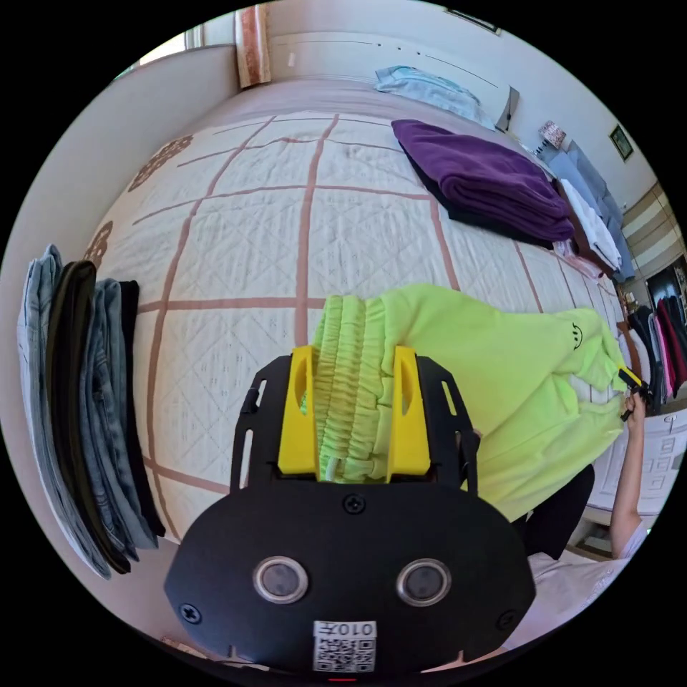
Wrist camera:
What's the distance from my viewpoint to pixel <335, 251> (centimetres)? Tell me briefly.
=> The z-distance from the camera to pixel <335, 251> is 23.5 centimetres.
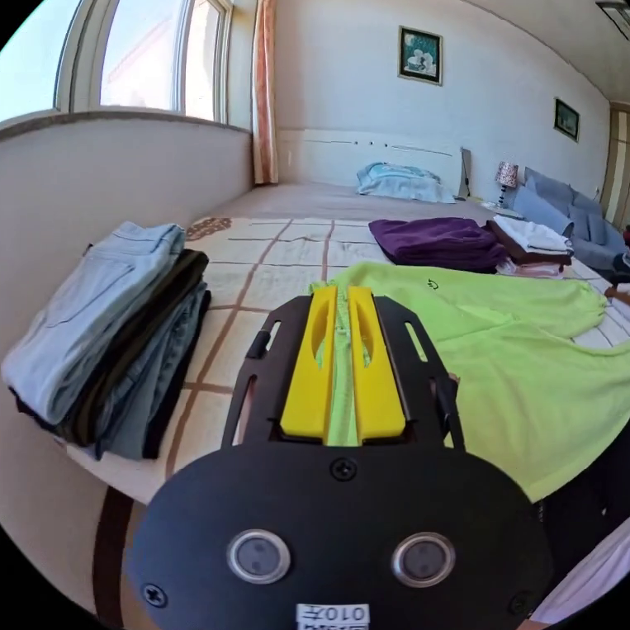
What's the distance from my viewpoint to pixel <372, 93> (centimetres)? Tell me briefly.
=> The z-distance from the camera to pixel <372, 93> is 157.6 centimetres.
